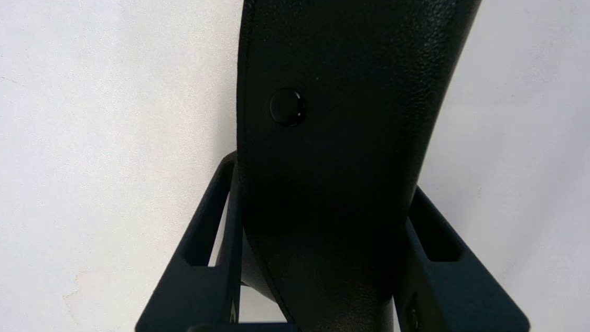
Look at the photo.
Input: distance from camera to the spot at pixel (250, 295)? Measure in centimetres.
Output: From the lens, the spot at pixel (250, 295) is about 16.7 cm away.
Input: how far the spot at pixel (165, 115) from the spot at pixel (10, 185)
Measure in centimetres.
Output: The 3D distance between the spot at pixel (165, 115) and the spot at pixel (10, 185) comes to 7.4 cm.
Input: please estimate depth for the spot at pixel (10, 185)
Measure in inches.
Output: From the viewpoint of this photo, the spot at pixel (10, 185) is 5.4 in away.
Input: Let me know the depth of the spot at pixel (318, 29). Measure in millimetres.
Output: In camera coordinates, the spot at pixel (318, 29) has a depth of 82 mm.
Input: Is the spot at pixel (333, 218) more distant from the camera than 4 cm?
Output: yep
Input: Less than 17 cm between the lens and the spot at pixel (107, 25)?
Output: yep
